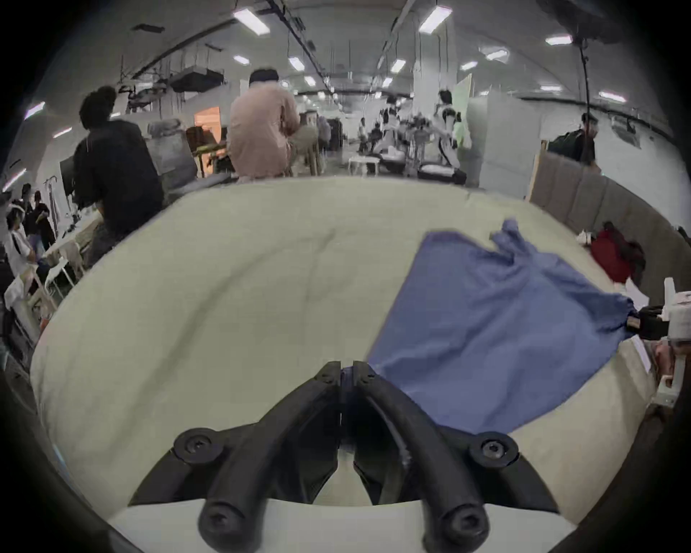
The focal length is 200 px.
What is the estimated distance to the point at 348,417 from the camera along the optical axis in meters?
0.09

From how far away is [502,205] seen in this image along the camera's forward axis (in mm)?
669

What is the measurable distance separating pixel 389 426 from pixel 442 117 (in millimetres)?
3184

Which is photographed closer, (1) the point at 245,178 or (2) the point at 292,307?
(2) the point at 292,307

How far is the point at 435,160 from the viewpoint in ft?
9.08

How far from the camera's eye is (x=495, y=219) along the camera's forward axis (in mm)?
510

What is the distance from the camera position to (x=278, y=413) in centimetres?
6.2

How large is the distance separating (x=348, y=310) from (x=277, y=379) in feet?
0.36

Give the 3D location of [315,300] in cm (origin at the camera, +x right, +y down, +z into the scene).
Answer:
(-3.7, 2.8, 24.3)

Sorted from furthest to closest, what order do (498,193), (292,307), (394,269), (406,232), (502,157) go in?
(498,193), (502,157), (406,232), (394,269), (292,307)

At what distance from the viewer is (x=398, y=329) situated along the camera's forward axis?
207 millimetres

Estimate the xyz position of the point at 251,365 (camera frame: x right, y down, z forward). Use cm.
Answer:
(-9.1, 8.4, 17.1)

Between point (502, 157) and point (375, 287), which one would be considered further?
point (502, 157)

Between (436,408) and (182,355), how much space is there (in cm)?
25.5

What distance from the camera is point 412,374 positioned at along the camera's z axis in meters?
0.16

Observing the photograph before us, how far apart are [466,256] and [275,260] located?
0.32 m

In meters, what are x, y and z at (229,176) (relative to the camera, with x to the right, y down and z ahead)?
(-0.940, -0.806, 1.349)

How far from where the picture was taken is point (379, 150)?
124.87 inches

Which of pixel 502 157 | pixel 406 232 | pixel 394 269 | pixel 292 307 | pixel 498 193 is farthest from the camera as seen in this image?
pixel 498 193

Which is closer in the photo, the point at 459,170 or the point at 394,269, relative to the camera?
the point at 394,269

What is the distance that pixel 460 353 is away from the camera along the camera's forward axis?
181 millimetres

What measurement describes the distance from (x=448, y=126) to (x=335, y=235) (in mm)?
2874

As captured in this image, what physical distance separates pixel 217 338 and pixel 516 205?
116.8cm
